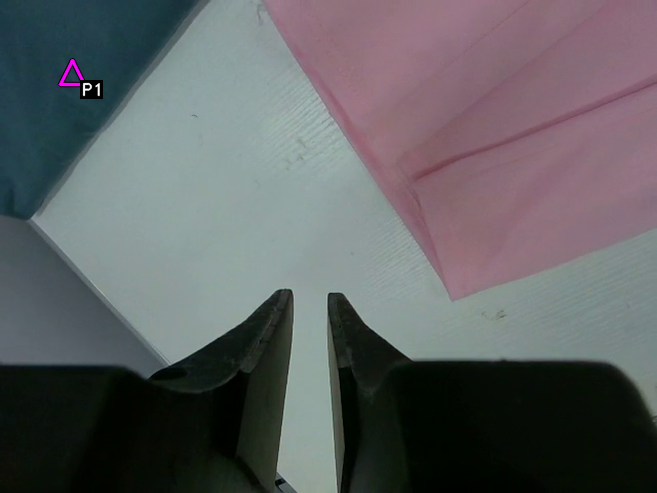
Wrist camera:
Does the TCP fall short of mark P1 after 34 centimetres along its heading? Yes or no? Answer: No.
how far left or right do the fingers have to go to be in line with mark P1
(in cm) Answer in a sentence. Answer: The left/right gap between the gripper fingers and mark P1 measures 16.7 centimetres left.
